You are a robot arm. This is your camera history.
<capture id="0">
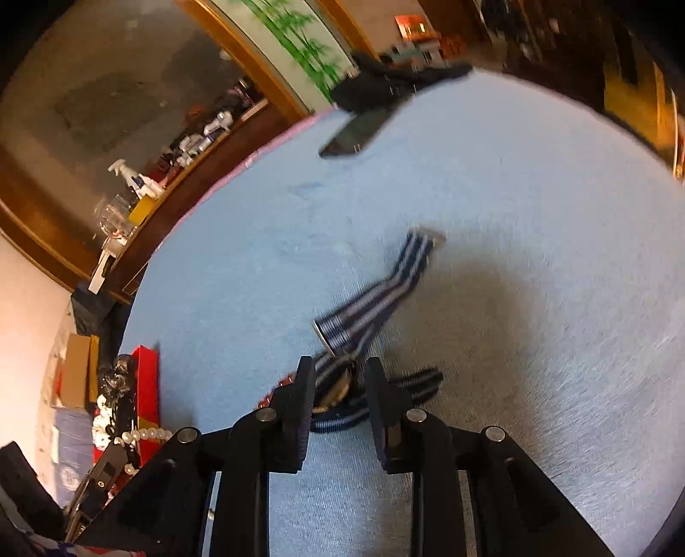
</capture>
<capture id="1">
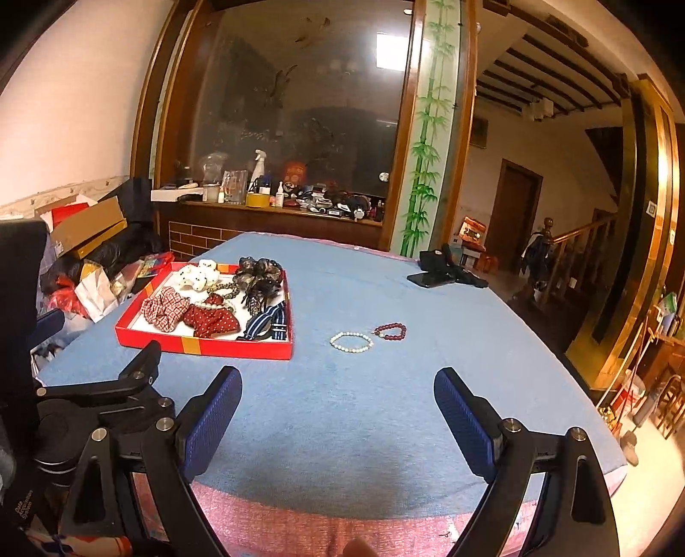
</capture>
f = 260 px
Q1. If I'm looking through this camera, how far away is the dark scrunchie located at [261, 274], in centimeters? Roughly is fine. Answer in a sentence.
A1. I'd estimate 49 centimetres.

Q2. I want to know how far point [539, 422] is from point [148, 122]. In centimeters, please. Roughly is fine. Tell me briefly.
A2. Somewhere around 201 centimetres.

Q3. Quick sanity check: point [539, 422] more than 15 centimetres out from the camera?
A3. Yes

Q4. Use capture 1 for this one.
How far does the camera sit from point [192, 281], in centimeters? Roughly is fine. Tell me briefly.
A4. 43 centimetres, roughly.

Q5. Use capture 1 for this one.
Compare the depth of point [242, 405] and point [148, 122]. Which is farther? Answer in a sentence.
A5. Point [148, 122] is farther.

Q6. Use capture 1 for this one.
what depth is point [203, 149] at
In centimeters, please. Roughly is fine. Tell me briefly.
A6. Looks like 114 centimetres.

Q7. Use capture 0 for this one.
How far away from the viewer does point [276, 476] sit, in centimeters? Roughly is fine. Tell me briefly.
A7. Looks like 14 centimetres.

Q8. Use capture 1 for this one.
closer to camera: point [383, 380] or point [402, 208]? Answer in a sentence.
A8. I'd say point [383, 380].

